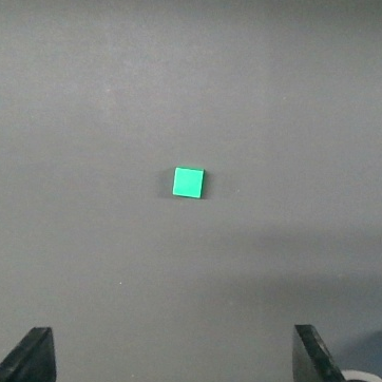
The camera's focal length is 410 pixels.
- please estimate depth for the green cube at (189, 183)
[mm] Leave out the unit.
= 528
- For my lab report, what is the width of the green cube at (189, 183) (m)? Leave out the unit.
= 0.038
